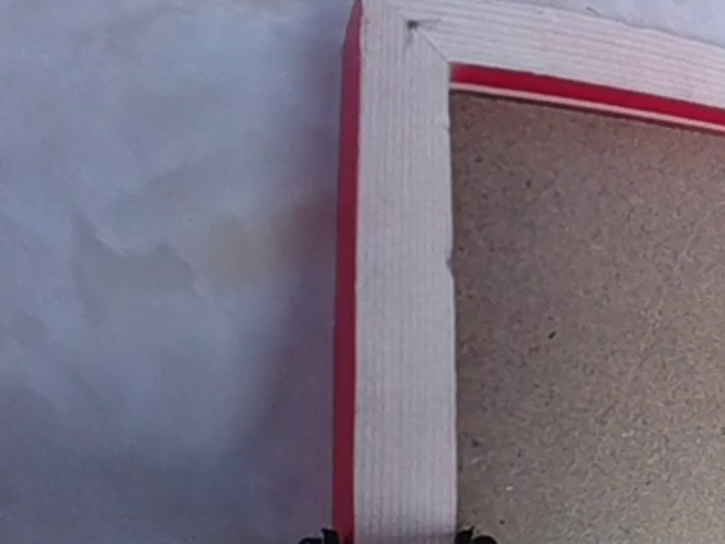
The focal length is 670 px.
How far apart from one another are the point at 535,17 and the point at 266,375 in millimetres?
88

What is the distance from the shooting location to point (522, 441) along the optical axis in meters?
0.111

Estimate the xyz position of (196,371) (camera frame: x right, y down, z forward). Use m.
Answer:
(-0.028, 0.017, 0.110)

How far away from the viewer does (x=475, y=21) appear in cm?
12.2

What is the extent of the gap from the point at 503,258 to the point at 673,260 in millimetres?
38

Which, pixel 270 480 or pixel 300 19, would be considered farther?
pixel 300 19

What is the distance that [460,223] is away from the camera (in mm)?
118

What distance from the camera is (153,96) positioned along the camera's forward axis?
0.119 metres

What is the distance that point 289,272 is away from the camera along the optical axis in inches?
4.59

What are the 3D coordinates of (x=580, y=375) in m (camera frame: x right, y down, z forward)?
(0.039, 0.019, 0.115)

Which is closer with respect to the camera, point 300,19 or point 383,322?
point 383,322

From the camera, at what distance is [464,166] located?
0.121 meters

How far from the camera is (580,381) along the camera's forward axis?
115mm

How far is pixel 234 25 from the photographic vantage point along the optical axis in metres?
0.125

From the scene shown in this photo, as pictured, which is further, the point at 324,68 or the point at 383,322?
the point at 324,68

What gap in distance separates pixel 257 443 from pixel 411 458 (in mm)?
29

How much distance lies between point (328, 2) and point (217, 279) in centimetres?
6.2

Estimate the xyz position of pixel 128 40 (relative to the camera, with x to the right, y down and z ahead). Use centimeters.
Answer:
(-4.6, -4.5, 12.0)

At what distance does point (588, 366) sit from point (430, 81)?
59 mm

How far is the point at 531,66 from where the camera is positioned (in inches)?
4.79

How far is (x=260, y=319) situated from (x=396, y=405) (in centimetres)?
3.1
